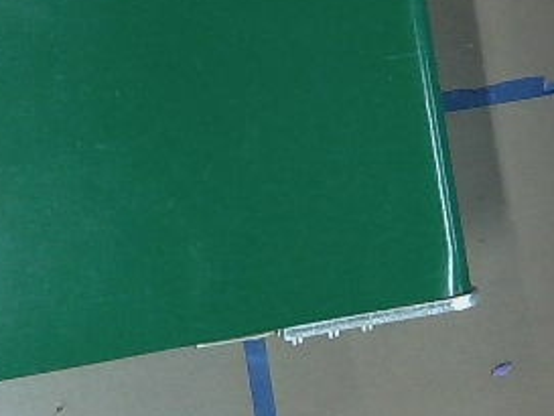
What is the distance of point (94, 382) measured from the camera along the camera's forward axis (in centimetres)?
44.2

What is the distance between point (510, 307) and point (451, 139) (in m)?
0.09

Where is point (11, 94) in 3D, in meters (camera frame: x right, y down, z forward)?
(-0.102, -0.044, 0.359)

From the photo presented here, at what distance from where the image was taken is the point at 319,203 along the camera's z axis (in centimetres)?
37.0

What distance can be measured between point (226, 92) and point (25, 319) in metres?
0.12

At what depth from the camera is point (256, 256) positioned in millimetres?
370

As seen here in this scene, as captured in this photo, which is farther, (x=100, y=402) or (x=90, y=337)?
(x=100, y=402)

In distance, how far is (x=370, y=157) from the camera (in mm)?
369

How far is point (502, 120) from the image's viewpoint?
0.44m

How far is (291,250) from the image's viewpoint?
1.215 feet

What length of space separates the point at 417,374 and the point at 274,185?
137 mm

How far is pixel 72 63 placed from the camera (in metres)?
0.36

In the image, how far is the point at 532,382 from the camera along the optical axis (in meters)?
0.45

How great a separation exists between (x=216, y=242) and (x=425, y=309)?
0.287ft

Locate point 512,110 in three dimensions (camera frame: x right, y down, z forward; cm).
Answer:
(11.1, -4.6, 43.8)

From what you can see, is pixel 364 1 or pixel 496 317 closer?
pixel 364 1

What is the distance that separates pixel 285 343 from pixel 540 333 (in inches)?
4.83

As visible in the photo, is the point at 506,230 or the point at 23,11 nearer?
the point at 23,11

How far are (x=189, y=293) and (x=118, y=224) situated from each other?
38 millimetres

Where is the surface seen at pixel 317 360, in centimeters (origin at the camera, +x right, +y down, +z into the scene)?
(1.9, 7.1, 44.7)

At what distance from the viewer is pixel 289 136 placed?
36.7 cm
